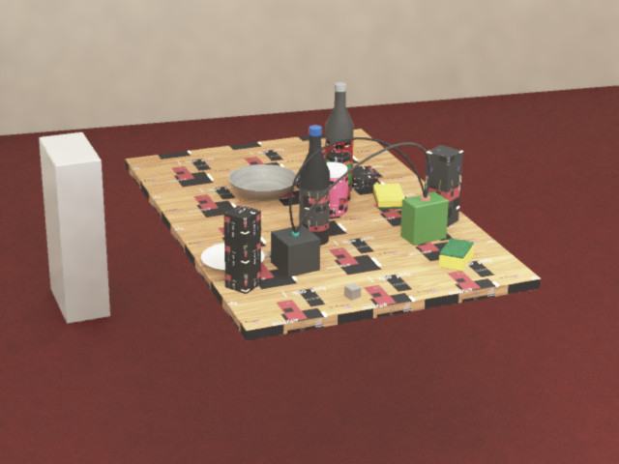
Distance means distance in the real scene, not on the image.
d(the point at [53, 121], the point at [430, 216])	3.5 m
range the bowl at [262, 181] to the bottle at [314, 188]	0.4 m
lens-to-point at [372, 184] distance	3.7 m
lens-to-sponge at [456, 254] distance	3.2 m
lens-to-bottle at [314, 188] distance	3.3 m
